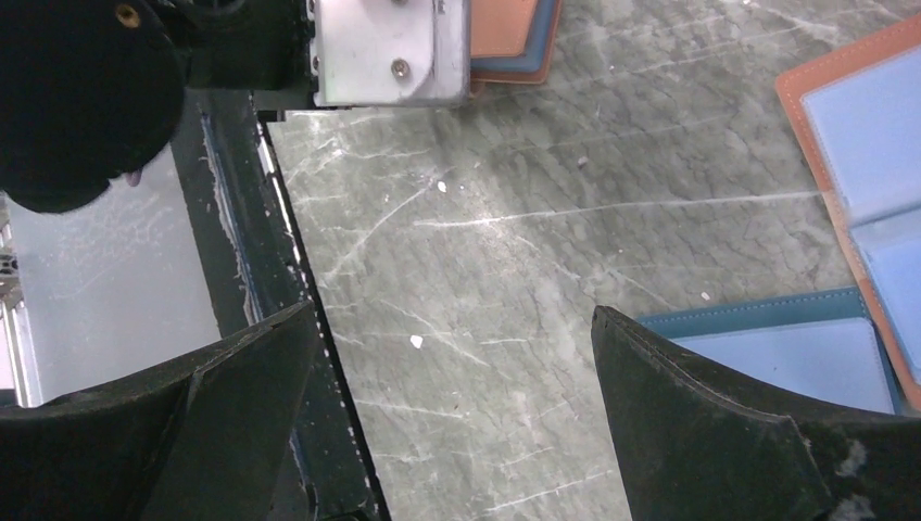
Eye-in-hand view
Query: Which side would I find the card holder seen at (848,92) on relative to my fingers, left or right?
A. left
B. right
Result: B
